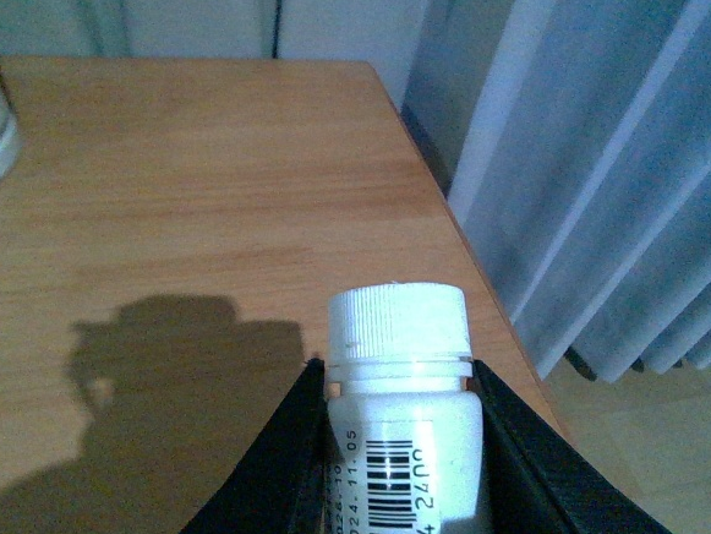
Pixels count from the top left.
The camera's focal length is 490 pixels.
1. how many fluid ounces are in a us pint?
16 fluid ounces
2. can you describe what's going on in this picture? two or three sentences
a white bottle with a ribbed cap and a barcode is between the dark fingers of a gripper. behind it is a brown wood surface with a shadow across it. pale blue curtains hang at the back and along the right side, above a light floor.
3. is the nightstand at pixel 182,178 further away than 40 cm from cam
nope
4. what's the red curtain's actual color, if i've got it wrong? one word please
blue
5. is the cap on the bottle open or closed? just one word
closed
